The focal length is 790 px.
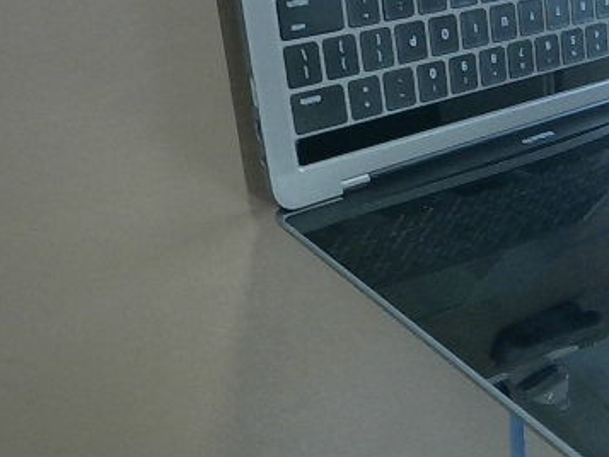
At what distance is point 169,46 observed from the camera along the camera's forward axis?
0.283 m

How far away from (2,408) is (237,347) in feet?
0.307

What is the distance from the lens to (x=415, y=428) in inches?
15.05

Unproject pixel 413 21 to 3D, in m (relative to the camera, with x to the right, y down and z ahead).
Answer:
(0.046, -0.088, 0.338)

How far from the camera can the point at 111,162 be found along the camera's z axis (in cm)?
27.6

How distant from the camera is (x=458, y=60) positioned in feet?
1.166

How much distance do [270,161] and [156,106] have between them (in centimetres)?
4.9

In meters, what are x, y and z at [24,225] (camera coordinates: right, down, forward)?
(-0.094, -0.001, 0.261)

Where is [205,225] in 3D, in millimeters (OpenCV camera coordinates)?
(-38, -1, 302)

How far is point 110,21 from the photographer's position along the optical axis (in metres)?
0.269

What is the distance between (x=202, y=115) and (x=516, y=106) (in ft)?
0.535

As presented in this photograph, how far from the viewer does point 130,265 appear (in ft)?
0.938

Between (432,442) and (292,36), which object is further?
(432,442)

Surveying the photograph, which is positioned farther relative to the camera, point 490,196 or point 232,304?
point 490,196

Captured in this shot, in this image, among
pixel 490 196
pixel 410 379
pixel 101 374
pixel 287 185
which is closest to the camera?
pixel 101 374

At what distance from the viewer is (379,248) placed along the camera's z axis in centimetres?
30.1

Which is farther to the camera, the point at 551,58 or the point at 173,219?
the point at 551,58

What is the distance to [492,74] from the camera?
1.212 ft

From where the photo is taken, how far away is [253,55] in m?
0.294

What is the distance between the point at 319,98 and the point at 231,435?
0.460 ft

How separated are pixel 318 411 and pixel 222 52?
0.520 ft

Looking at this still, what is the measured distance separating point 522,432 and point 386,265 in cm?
18.8

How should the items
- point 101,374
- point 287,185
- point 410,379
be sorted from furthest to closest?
point 410,379, point 287,185, point 101,374
